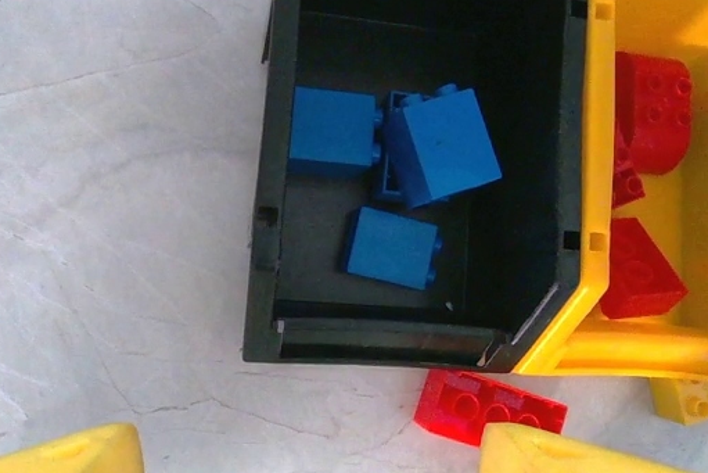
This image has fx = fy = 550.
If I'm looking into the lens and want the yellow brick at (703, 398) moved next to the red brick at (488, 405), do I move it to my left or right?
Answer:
right
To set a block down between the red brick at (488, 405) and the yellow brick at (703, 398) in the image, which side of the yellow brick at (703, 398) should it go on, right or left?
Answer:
left
